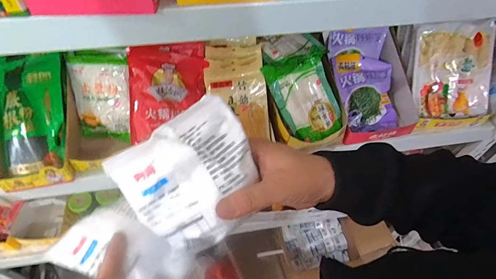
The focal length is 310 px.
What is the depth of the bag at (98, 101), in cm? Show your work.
Opposite edges: (96, 49), (100, 136)
Actual size ≈ 20.0 cm
Size in pixels = √((100 − 96)² + (136 − 49)²) = 87 px
Depth = focal length × actual size ÷ size in pixels = 310 × 20.0 ÷ 87 = 71.3 cm
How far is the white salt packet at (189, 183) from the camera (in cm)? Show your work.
Opposite edges: (132, 209), (246, 135)
Actual size ≈ 12.3 cm
Size in pixels = √((246 − 132)² + (209 − 135)²) = 136 px
Depth = focal length × actual size ÷ size in pixels = 310 × 12.3 ÷ 136 = 28.0 cm
